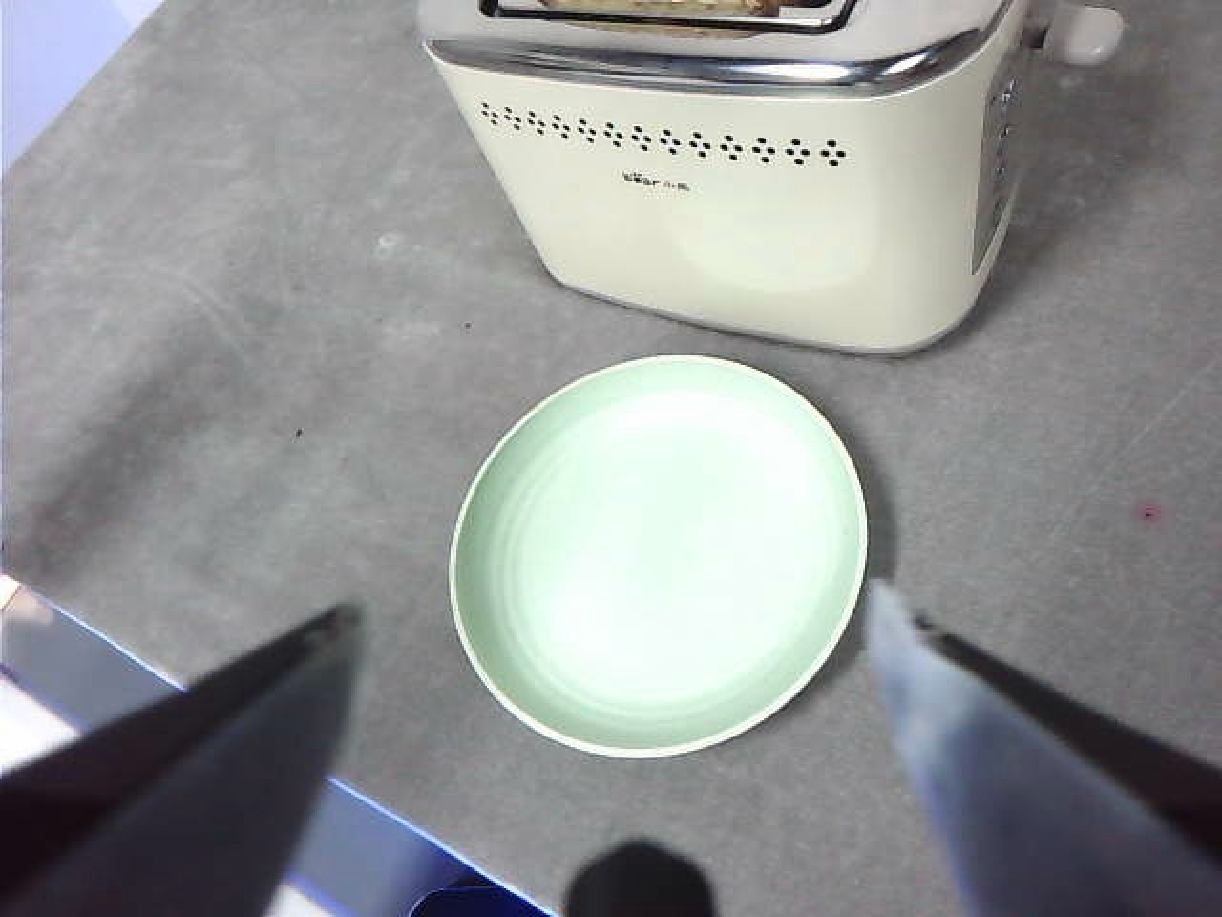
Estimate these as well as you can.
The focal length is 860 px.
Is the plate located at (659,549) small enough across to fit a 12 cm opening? Nope
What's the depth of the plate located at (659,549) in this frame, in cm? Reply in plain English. Maybe 42.1 cm.
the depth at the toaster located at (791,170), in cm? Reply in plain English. It's 33.4 cm away.
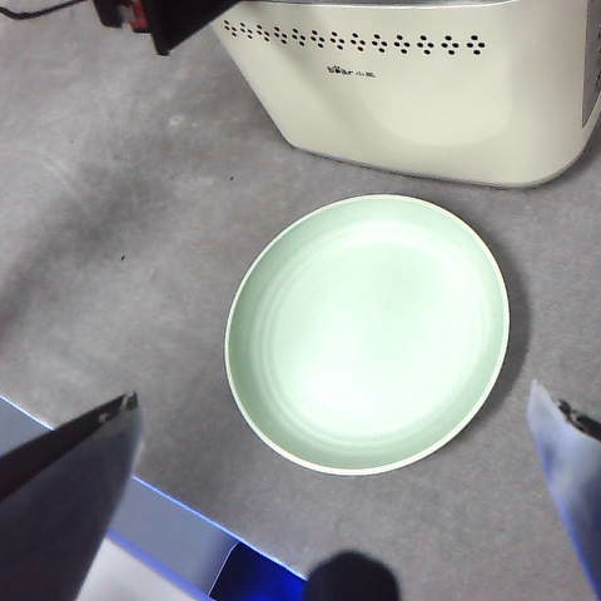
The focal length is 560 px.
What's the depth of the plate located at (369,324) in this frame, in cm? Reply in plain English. Maybe 40.3 cm.
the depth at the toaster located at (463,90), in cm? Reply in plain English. It's 31.8 cm away.
